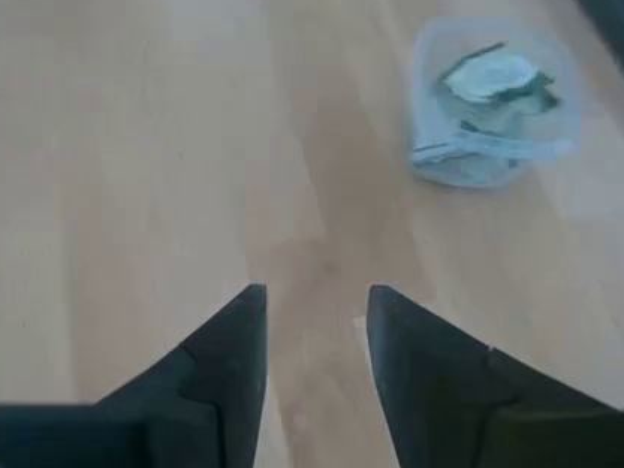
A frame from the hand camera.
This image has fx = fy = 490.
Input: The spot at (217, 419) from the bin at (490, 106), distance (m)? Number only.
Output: 0.242
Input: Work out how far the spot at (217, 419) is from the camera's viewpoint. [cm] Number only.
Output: 5.4
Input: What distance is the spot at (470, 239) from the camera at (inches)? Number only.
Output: 11.1
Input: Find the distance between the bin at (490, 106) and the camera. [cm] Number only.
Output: 25.7
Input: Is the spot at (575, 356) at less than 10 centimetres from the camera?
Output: No.
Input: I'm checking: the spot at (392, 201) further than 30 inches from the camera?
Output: No.
